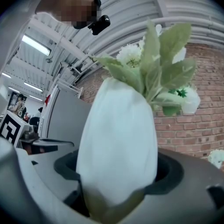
(1) The spot at pixel (63, 115): how much farther than the spot at pixel (159, 130)? [cm]
Solution: 17.9
(2) how far away is the vase located at (120, 140) from the camera in this shot
[cm]
Solution: 5.5
(3) From where the camera is, is the spot at pixel (67, 76) the more distant one compared to the spot at pixel (102, 73)? (yes/no)
Solution: Yes
(4) Estimate how far from the lens the spot at pixel (84, 80) is. [cm]
Solution: 166.8
(5) Give me the direct distance from the vase located at (120, 140) to the spot at pixel (63, 115). [cm]
Solution: 79.1
(6) What's the as-the-crow-flies distance from the spot at pixel (102, 73) to the spot at pixel (83, 87)? [cm]
Solution: 62.3
